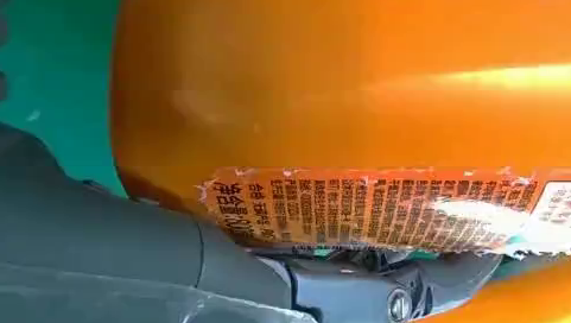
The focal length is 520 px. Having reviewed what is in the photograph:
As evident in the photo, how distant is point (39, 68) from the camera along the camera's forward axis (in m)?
0.17

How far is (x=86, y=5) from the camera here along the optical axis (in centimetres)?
15.2

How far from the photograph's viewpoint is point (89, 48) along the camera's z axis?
16.3cm

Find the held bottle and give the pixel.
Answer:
[496, 45]

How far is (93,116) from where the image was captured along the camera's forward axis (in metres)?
0.18

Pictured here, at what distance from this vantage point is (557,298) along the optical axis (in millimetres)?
252

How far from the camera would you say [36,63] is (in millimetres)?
166
